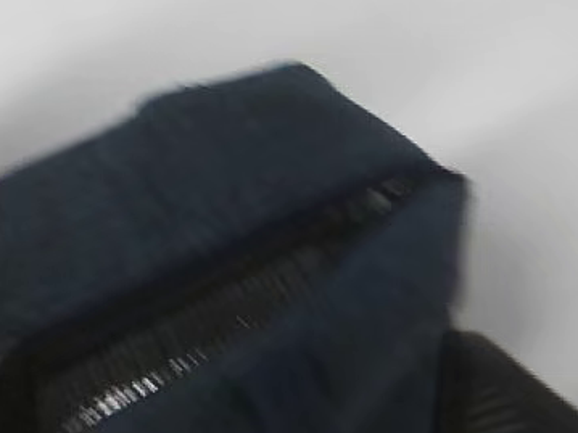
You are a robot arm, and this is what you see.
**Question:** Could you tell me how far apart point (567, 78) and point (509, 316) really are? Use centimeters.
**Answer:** They're about 13 cm apart.

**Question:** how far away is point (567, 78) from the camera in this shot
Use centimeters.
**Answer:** Its depth is about 42 cm.

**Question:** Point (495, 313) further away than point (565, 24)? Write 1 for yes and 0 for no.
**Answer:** 0

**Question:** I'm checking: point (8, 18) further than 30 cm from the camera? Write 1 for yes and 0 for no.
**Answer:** 1

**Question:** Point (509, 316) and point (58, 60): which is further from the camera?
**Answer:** Point (58, 60) sits farther back.

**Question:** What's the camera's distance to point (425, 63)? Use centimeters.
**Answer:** 44 cm.

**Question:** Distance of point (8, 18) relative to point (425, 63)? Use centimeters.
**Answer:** It comes to 27 cm.

